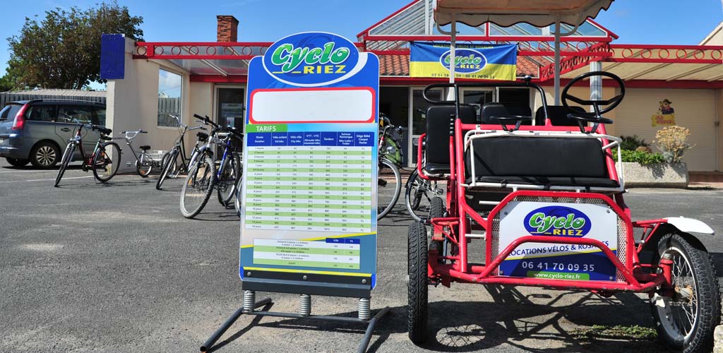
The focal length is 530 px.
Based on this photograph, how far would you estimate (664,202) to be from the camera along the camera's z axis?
9.23 meters

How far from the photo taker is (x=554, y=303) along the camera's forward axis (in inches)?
142

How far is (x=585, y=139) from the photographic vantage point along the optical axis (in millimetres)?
3154

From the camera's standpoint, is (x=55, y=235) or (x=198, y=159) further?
(x=198, y=159)

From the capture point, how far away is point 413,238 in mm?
2910

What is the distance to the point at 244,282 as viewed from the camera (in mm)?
3074

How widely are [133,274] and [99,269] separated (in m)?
0.33

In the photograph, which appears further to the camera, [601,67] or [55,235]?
[601,67]

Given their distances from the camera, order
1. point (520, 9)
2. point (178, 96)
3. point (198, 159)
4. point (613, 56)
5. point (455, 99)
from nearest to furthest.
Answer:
1. point (455, 99)
2. point (520, 9)
3. point (198, 159)
4. point (613, 56)
5. point (178, 96)

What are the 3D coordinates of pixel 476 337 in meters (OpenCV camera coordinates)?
(0.65, 0.90, 2.95)

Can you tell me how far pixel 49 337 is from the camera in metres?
2.86

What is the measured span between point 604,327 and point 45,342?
314cm

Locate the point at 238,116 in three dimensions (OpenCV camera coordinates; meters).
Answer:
(-3.97, -1.95, 17.00)

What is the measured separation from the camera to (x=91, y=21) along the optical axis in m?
37.1

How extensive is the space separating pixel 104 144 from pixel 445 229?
9130 millimetres

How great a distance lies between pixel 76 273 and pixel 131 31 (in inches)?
1608

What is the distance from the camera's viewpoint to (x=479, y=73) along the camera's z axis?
12.6 m

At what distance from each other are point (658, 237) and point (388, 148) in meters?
4.92

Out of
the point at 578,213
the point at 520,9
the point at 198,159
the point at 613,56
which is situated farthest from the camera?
the point at 613,56

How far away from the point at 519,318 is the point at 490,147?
1092 millimetres

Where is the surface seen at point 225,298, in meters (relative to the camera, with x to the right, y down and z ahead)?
(-0.93, 0.84, 3.62)

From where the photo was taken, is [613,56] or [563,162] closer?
[563,162]

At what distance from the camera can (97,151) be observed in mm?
10391
